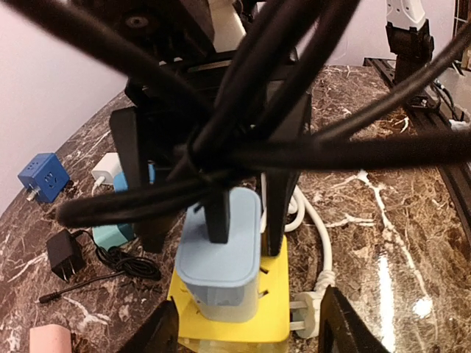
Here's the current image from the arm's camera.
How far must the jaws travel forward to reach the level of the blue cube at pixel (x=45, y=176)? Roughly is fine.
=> roughly 0.23 m
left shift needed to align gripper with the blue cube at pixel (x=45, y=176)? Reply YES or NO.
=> YES
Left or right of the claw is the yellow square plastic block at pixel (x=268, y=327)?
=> right
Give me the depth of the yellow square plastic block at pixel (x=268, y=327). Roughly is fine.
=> roughly 0.09 m
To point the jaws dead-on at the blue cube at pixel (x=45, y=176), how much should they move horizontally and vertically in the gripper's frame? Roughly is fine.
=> 0.29 m to the left and 0.04 m down
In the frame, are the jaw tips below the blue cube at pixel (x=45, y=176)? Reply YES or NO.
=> YES
